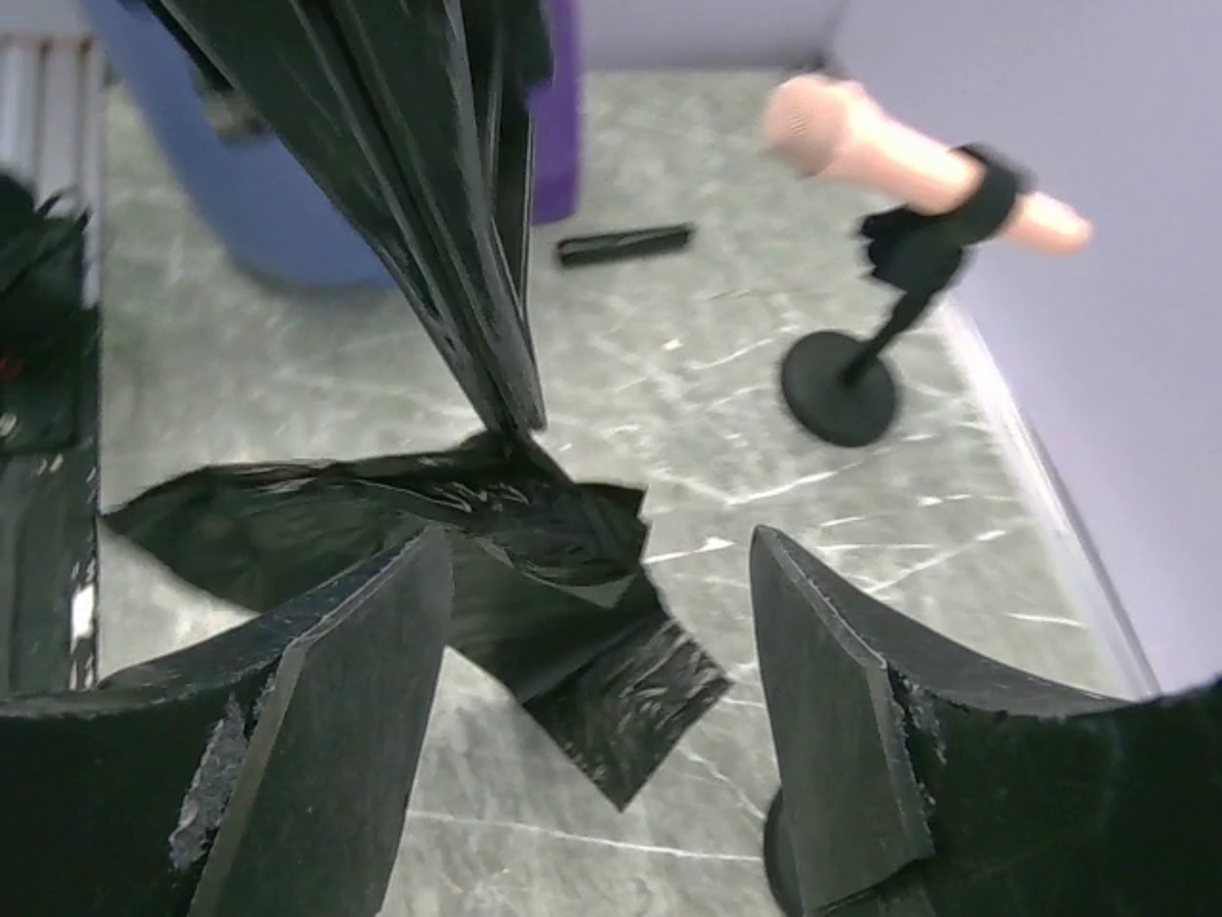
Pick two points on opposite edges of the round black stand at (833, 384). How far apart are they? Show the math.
Actual span ≈ 10.7 cm
Edge pixels: (794, 345), (883, 434)
Span in pixels = √((883 − 794)² + (434 − 345)²) = 126 px
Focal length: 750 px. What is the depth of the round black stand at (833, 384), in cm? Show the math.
Distance from the camera = focal length × actual span / span in pixels = 750 × 10.7 / 126 = 63.7 cm
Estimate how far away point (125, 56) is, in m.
0.401
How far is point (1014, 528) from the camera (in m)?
0.634
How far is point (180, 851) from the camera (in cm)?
6.5
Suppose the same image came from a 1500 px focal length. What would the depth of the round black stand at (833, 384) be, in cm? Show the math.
Distance from the camera = focal length × actual span / span in pixels = 1500 × 10.7 / 126 = 127.4 cm
